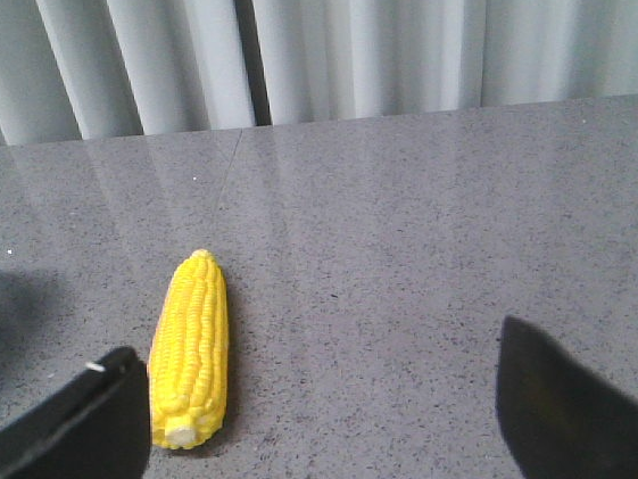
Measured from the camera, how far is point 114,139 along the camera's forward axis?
0.759m

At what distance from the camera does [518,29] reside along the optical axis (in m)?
0.696

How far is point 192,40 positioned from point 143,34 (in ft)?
0.196

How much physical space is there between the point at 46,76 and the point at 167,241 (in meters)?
0.375

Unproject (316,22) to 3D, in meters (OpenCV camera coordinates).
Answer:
(-0.003, -0.271, 0.696)

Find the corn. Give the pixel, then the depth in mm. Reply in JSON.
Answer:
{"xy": [191, 351], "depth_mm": 344}

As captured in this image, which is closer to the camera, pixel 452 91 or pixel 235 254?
pixel 235 254

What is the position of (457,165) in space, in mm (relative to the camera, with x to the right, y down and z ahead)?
(150, -80, 604)

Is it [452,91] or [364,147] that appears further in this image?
[452,91]

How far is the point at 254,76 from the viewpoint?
0.730 m

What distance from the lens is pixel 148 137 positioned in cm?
75.5

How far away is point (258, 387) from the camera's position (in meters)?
0.374

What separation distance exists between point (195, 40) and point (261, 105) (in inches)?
4.54

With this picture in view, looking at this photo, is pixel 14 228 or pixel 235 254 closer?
pixel 235 254

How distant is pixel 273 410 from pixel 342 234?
200mm

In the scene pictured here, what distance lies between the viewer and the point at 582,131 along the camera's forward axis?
644 millimetres

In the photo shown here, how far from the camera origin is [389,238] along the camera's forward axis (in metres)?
0.502

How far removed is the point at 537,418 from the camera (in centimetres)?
10.0
